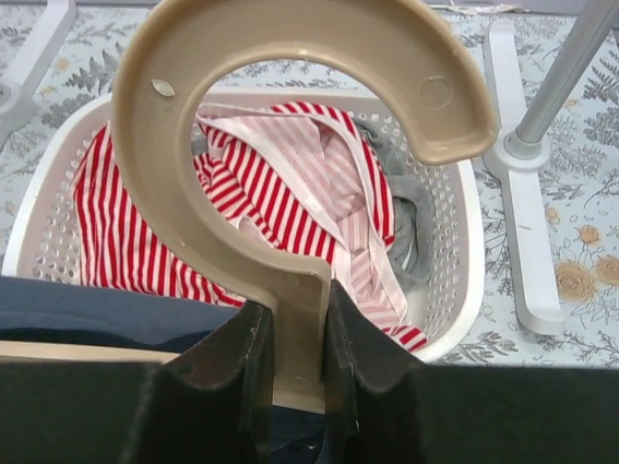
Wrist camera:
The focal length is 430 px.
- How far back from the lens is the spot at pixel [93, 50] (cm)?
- 54.1 centimetres
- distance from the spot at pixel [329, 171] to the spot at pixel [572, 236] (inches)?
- 9.8 inches
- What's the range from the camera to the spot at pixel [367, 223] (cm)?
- 35.5 centimetres
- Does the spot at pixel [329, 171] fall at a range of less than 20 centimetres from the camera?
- no
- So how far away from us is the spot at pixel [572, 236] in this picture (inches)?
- 16.2 inches
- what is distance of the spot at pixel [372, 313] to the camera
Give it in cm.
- 33.3 centimetres
